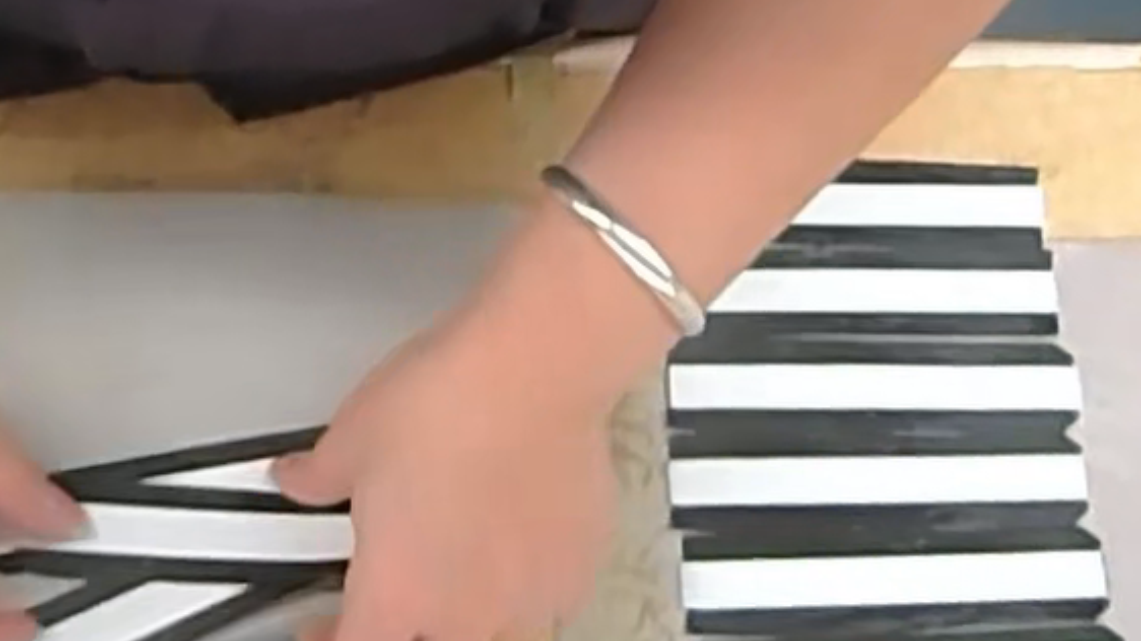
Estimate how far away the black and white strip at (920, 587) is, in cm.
44.3
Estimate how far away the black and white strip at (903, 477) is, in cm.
45.1
